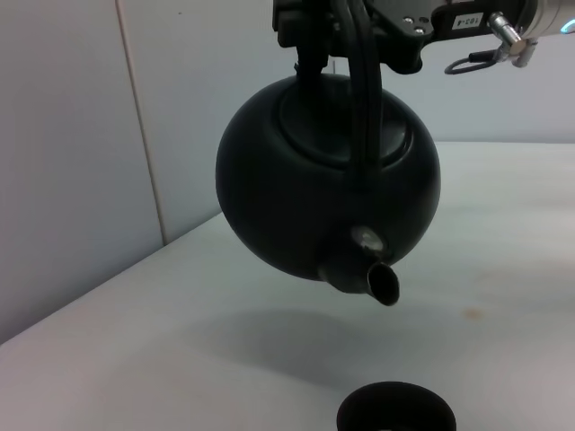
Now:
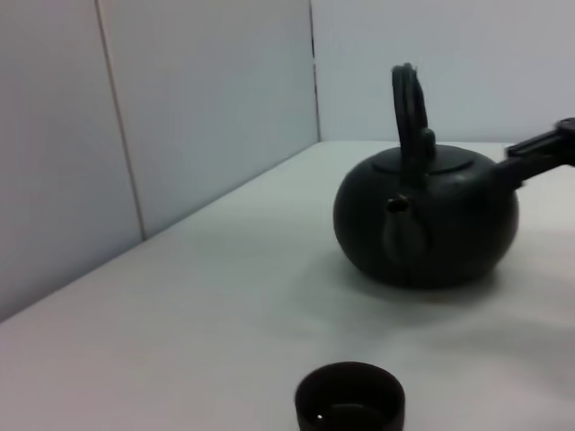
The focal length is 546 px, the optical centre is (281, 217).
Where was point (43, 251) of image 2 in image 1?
[64, 258]
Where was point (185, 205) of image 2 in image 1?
[205, 208]
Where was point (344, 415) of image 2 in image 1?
out of view
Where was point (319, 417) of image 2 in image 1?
out of view
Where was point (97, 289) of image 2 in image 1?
[119, 296]
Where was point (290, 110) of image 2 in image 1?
hidden
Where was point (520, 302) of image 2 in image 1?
[563, 313]
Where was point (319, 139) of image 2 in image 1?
hidden
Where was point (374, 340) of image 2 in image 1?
[411, 354]
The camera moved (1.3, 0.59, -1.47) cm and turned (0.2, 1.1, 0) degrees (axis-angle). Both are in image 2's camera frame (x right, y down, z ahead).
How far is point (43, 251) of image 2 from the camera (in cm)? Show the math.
Same point in image 1: (64, 258)
Lens distortion: small
Without the rotation = (64, 258) rotated by (-0.2, -1.1, 0) degrees = (52, 260)
Parallax in x = 52 - 43 = 9 px, too small to triangulate
Depth: about 45.4 cm
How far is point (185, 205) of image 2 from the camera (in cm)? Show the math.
Same point in image 1: (205, 208)
Lens distortion: small
Without the rotation = (205, 208) rotated by (-0.2, -1.1, 0) degrees = (194, 210)
Parallax in x = 194 - 185 = 9 px, too small to triangulate
Depth: about 59.9 cm
